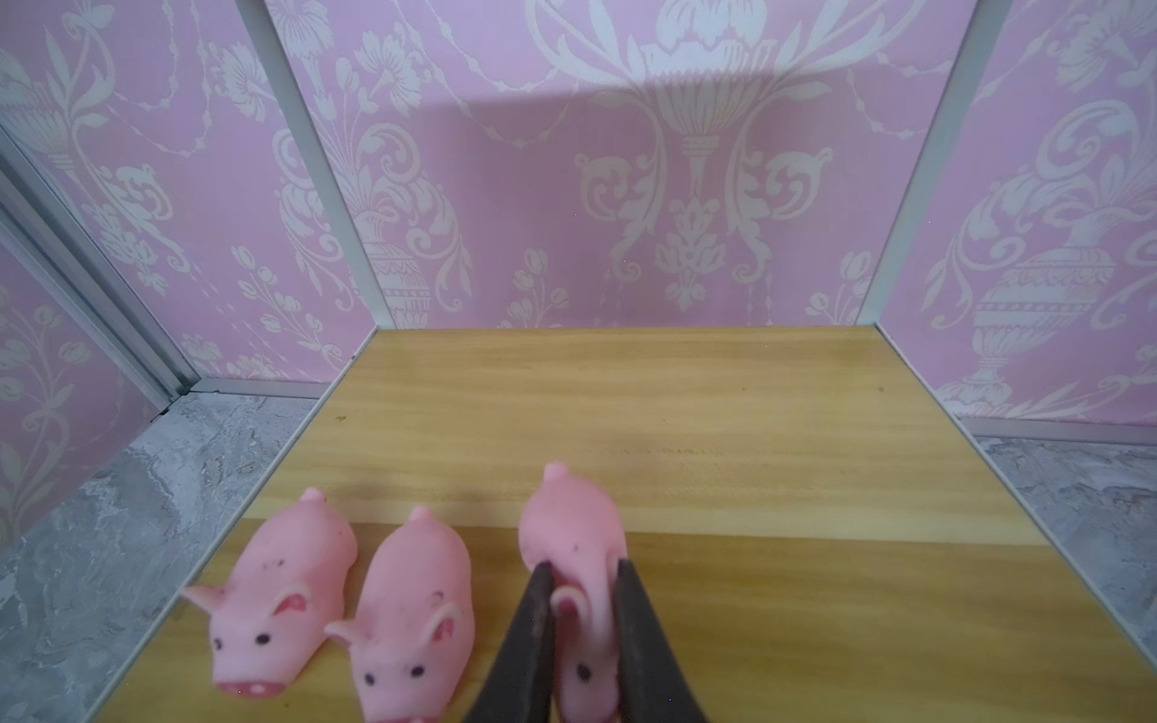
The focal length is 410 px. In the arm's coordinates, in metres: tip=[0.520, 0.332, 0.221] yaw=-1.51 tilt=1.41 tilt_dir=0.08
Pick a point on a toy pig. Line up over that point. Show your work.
Toy pig: pixel (271, 611)
Spot straight below the gripper: (581, 586)
Error right in the picture ≈ -0.082 m
Error up in the picture ≈ 0.001 m
Picture right, in the arm's axes = (cos(yaw), sin(yaw)) = (cos(-1.51), sin(-1.51)) = (0.061, -0.998)
Picture up, in the arm's axes = (-sin(yaw), cos(yaw)) = (0.998, 0.061)
Move = error right × picture right + error up × picture up = -0.082 × (0.061, -0.998) + 0.001 × (0.998, 0.061) = (-0.004, 0.082) m
New position = tip + move = (0.520, 0.332) + (-0.004, 0.082) = (0.516, 0.414) m
Distance to move = √((-0.004)² + 0.082²) = 0.082 m
Lined up to begin with (within 0.02 m)? 0.082 ≥ 0.02, so no
